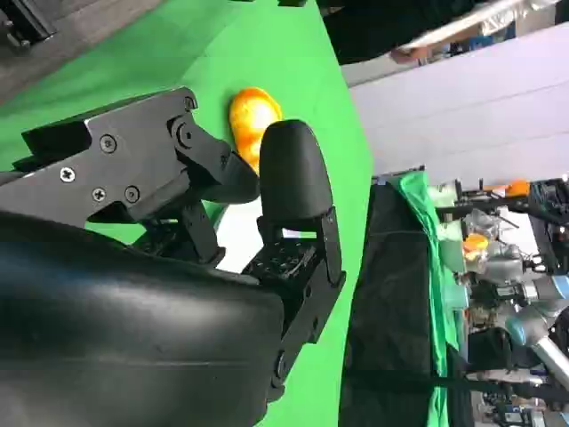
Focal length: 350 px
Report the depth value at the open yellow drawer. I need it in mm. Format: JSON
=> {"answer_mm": null}
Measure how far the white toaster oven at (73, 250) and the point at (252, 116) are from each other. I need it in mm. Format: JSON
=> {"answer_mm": null}
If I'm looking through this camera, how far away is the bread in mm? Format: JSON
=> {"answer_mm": 374}
